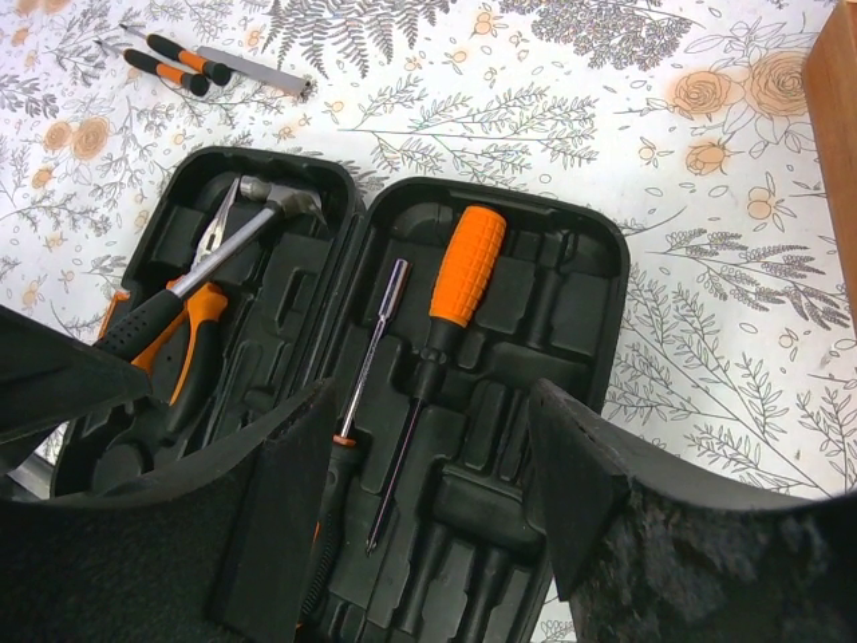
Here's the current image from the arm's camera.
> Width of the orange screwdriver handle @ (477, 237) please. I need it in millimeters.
25 mm
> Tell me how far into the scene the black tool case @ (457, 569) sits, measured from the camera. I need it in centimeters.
24.2 cm
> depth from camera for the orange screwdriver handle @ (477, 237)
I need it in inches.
10.6 in
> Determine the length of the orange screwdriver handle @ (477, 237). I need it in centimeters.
6.1 cm
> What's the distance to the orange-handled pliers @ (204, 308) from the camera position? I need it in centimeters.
32.1 cm
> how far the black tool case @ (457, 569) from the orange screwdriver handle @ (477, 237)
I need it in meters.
0.161 m
